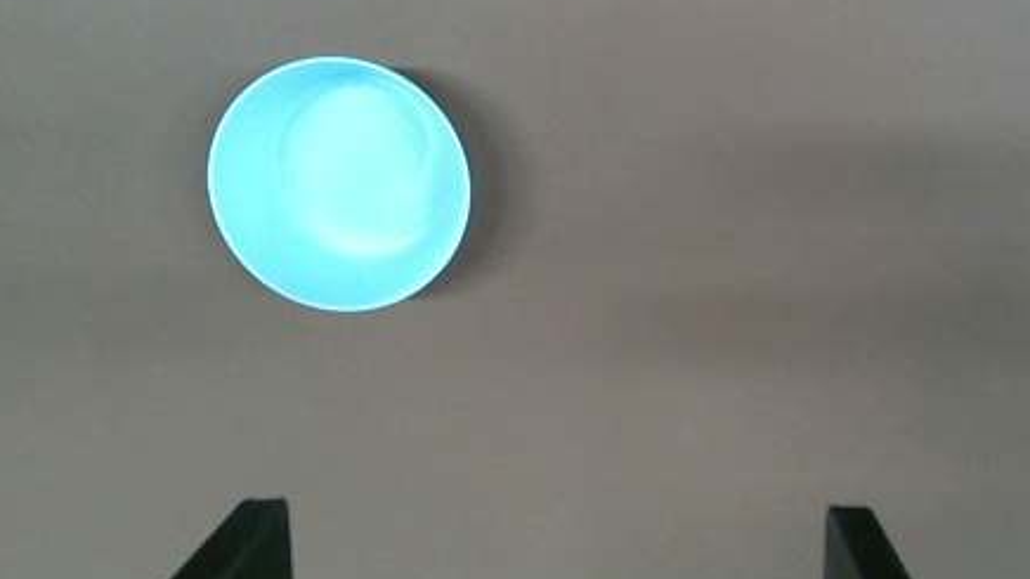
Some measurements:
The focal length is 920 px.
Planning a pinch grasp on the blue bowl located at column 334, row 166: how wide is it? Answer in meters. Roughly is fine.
0.12 meters or so.
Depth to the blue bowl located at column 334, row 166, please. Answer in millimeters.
Depth: 457 millimeters.
